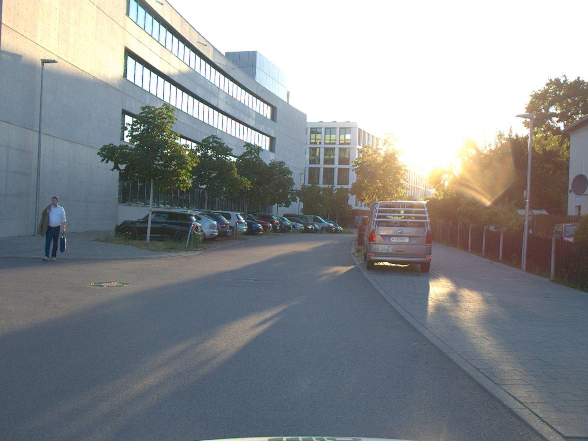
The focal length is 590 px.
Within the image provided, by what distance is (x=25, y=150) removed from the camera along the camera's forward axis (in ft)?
79.3

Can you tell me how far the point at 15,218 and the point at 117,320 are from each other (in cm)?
1765

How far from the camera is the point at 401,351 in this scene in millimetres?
7003

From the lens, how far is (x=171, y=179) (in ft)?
78.3

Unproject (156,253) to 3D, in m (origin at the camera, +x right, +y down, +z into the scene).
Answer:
(-4.99, 1.12, 21.40)

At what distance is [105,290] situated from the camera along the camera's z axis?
38.2 feet

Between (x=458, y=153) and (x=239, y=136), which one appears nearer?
(x=458, y=153)

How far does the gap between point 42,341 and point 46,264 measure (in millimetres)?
10043

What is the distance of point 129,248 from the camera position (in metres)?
22.4

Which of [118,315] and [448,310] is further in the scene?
[448,310]

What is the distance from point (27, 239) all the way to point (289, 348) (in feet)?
61.0

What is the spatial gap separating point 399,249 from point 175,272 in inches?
246

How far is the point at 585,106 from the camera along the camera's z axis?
5100 cm

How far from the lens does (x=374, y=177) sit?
22757 millimetres

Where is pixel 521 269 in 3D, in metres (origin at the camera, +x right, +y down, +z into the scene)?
(7.11, 1.47, 18.72)

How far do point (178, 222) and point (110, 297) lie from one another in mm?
14923

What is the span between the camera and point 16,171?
2348 cm

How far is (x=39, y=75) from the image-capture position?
82.0 feet

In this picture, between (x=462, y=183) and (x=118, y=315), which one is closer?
(x=118, y=315)

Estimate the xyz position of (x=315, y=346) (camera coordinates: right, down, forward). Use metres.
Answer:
(0.26, 1.43, 7.07)

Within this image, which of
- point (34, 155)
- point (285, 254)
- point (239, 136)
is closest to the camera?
point (285, 254)

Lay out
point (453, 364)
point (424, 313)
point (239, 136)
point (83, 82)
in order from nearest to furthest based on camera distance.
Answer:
1. point (453, 364)
2. point (424, 313)
3. point (83, 82)
4. point (239, 136)

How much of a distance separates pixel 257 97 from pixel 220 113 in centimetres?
1080
